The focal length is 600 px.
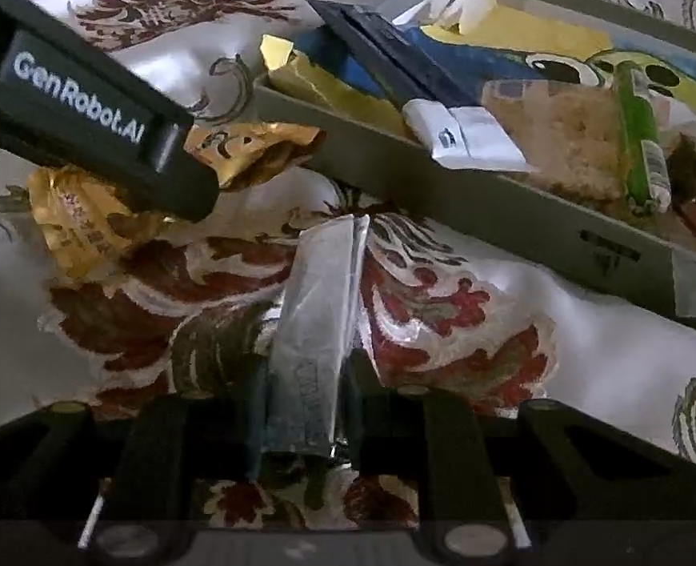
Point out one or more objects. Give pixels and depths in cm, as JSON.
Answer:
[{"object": "slim silver packet", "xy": [319, 309], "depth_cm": 14.8}, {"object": "crumpled gold pouch", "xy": [102, 212], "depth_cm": 16.8}]

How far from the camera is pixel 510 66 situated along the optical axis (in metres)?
0.341

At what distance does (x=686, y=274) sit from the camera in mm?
166

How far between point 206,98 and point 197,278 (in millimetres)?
131

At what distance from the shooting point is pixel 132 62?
0.264 m

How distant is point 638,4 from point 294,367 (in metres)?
0.423

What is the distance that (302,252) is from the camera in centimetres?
17.4

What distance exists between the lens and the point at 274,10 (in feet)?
1.134

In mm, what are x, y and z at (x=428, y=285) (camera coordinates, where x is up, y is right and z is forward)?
(-1, 26, 193)

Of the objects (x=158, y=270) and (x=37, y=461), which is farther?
(x=158, y=270)

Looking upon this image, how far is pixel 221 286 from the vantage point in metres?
0.183

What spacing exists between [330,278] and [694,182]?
15.6 centimetres

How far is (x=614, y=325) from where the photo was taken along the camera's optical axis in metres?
0.181

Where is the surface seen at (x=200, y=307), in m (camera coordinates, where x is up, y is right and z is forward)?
(-0.008, -0.044, 0.176)

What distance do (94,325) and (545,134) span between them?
0.647ft

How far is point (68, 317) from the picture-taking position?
0.164 metres

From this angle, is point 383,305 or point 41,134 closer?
point 41,134

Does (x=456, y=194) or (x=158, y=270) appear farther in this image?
(x=456, y=194)
